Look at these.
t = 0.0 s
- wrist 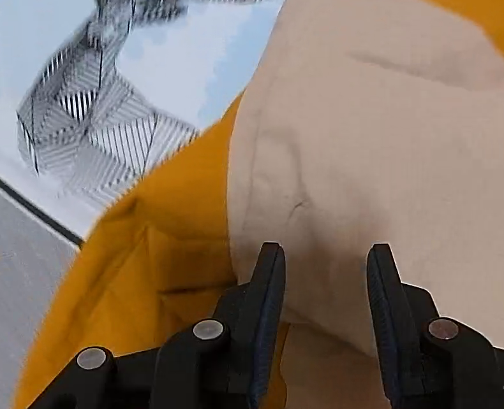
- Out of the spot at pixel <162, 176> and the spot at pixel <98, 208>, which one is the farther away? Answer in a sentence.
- Comparing how far the spot at pixel <162, 176> and the spot at pixel <98, 208> are from the camera, the farther is the spot at pixel <98, 208>.
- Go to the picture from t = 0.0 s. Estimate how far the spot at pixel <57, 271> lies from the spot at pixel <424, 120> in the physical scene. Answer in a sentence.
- The 3D distance between the spot at pixel <424, 120> and the spot at pixel <57, 271> comes to 19.4 cm.
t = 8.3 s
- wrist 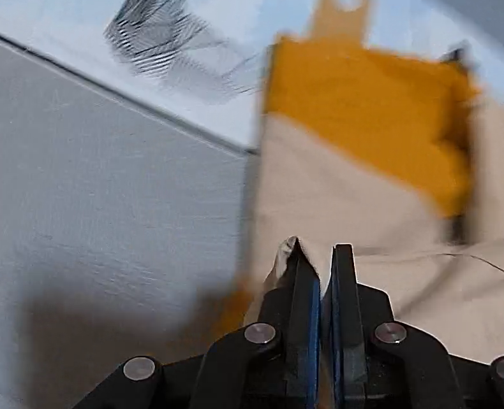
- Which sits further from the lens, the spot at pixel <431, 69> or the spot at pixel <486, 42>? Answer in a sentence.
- Of the spot at pixel <486, 42> and the spot at pixel <431, 69>, the one farther from the camera is the spot at pixel <486, 42>.
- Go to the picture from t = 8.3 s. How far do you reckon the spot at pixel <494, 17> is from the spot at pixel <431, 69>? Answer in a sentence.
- The distance from the spot at pixel <494, 17> to the spot at pixel <431, 69> is 30.6 cm.
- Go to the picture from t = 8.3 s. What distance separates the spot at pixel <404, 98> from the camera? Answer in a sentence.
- Judging by eye, the spot at pixel <404, 98> is 30.2 cm from the camera.
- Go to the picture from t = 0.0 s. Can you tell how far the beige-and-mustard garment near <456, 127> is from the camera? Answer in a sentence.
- The depth of the beige-and-mustard garment near <456, 127> is 16.5 cm.
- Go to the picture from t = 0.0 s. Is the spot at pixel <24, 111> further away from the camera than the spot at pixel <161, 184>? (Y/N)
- Y.
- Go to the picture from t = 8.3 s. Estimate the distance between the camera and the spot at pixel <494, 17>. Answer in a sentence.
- Judging by eye, the spot at pixel <494, 17> is 46.2 cm from the camera.
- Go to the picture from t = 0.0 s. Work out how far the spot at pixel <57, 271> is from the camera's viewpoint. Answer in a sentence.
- The image puts the spot at pixel <57, 271> at a depth of 18.2 cm.
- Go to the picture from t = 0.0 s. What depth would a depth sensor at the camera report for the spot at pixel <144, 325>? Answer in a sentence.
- The spot at pixel <144, 325> is at a depth of 16.6 cm.
